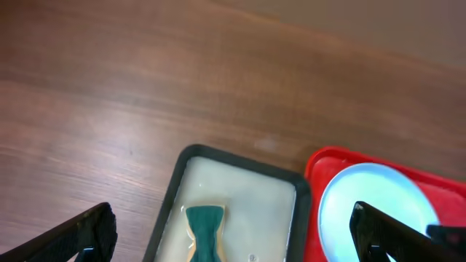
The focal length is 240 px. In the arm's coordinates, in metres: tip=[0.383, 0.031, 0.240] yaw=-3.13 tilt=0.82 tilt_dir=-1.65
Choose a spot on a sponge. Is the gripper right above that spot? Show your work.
Sponge: at (204, 229)
Going straight down, the gripper lands at: (215, 218)
Gap right in the picture ≈ -0.014 m
Gap up in the picture ≈ -0.014 m
Picture right, in the arm's axes = (cos(yaw), sin(yaw)) = (cos(-3.13), sin(-3.13)) = (-1.000, -0.012)
Picture up, in the arm's axes = (-sin(yaw), cos(yaw)) = (0.012, -1.000)
Move = gap right × picture right + gap up × picture up = -0.014 × (-1.000, -0.012) + (-0.014) × (0.012, -1.000) = (0.014, 0.014) m
Goal = tip + move = (0.383, 0.031) + (0.014, 0.014) = (0.397, 0.045) m
Distance to move = √(0.014² + 0.014²) = 0.01980 m
Lined up (within 0.02 m)? 0.01980 < 0.02, so yes
